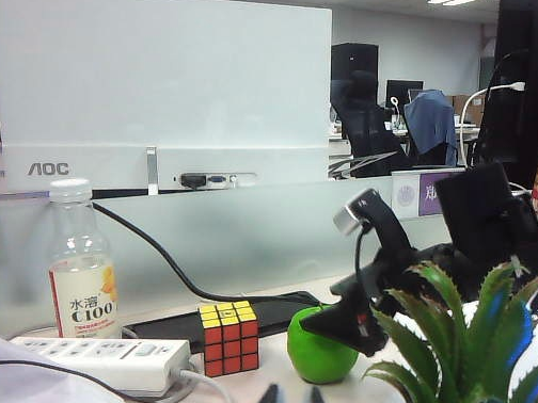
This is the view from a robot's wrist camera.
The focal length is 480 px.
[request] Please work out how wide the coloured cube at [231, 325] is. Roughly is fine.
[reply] ~6 cm.
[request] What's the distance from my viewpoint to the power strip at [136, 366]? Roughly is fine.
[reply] ~46 cm.
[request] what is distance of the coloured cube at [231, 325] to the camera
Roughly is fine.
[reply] ~51 cm.
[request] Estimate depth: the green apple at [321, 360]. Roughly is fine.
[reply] ~49 cm.
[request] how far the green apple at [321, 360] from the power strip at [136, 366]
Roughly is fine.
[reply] ~18 cm.
